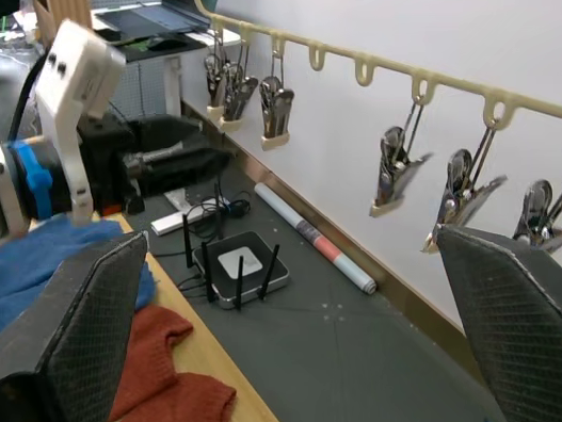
pixel 1,347 distance from lens (inches): 2.4
pixel 399,304 distance from lens (inches): 47.1
pixel 533,370 distance from lens (inches): 2.9
pixel 236,276 distance from lens (inches): 46.5
